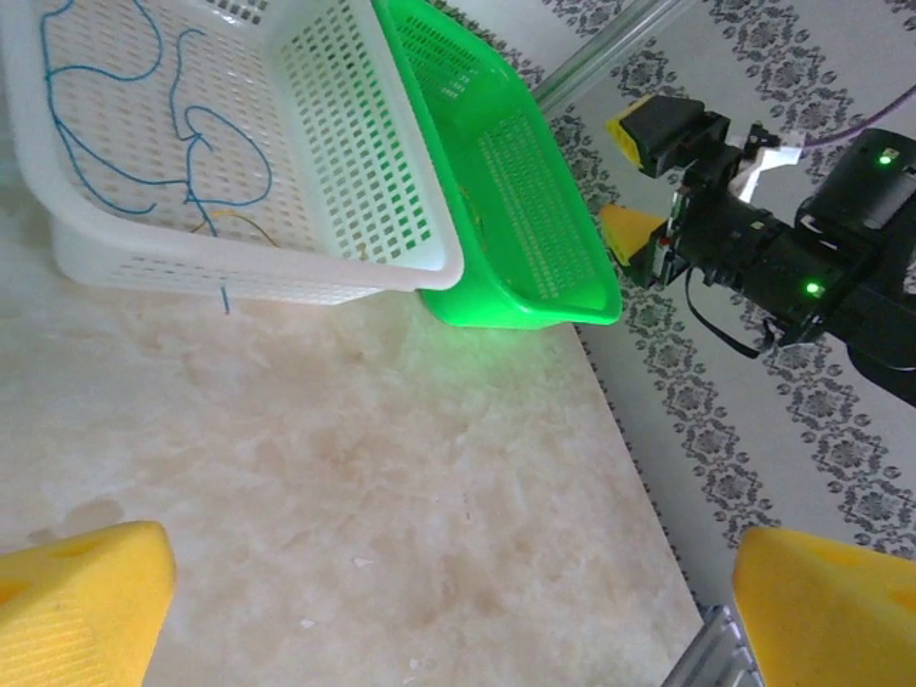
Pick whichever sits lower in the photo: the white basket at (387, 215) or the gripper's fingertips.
the gripper's fingertips
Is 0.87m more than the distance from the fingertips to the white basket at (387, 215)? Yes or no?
yes
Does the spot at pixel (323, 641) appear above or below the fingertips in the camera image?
below
